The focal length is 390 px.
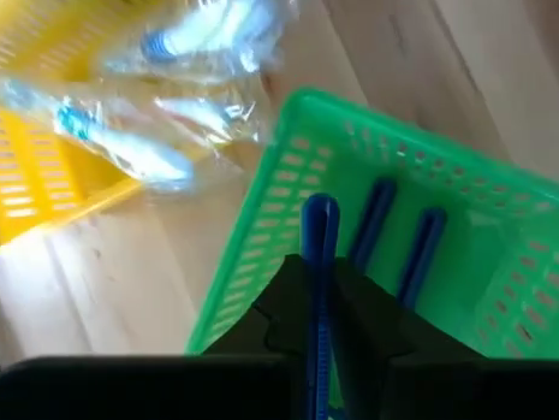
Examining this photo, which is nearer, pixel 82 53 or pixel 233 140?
pixel 233 140

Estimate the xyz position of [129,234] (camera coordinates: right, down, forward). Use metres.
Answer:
(-0.091, 0.015, 0.237)

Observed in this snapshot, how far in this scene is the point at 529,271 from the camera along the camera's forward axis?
145mm

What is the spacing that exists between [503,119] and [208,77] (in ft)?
0.400

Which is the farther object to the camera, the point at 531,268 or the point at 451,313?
the point at 451,313

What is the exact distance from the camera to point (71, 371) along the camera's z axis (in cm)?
3.4

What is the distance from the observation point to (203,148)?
0.140m

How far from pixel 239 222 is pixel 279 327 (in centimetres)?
8.1

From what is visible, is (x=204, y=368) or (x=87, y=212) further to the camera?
(x=87, y=212)

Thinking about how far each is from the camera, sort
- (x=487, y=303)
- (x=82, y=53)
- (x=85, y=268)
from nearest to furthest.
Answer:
(x=487, y=303) → (x=82, y=53) → (x=85, y=268)

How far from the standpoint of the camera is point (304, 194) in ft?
0.547

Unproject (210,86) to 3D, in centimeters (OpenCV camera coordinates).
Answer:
(-2.3, -4.1, 13.1)

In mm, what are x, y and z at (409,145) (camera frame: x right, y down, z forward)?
(42, -21, 126)

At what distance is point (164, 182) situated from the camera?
0.484 ft

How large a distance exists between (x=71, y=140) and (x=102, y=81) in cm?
4.2

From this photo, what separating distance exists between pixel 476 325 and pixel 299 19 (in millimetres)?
163

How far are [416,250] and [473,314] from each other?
3.6 cm

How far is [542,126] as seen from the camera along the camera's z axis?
0.157m

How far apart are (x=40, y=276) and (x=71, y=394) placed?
10.91 inches

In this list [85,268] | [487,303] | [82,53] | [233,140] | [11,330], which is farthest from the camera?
[11,330]

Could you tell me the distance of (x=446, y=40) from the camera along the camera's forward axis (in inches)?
6.61

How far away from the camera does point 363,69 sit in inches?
7.14

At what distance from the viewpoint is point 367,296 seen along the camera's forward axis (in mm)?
79
